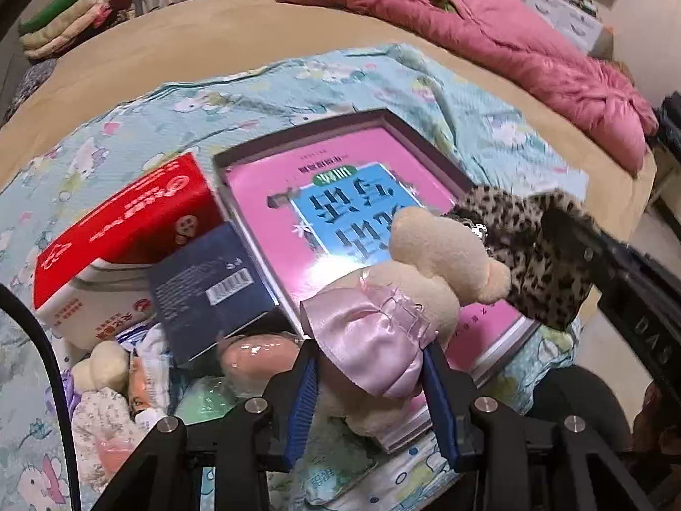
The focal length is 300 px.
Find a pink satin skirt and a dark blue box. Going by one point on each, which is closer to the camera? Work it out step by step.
Pink satin skirt: pixel (400, 299), depth ≈ 11.0 cm
Dark blue box: pixel (212, 289), depth ≈ 16.7 cm
Comparison: 11.0 < 16.7
Closer: pink satin skirt
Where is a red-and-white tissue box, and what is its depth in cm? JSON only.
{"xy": [123, 240], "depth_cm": 15.1}
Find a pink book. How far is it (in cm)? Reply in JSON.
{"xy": [336, 205], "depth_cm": 28.7}
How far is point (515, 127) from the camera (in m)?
0.432
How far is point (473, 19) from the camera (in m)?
0.637
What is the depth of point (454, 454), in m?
0.064
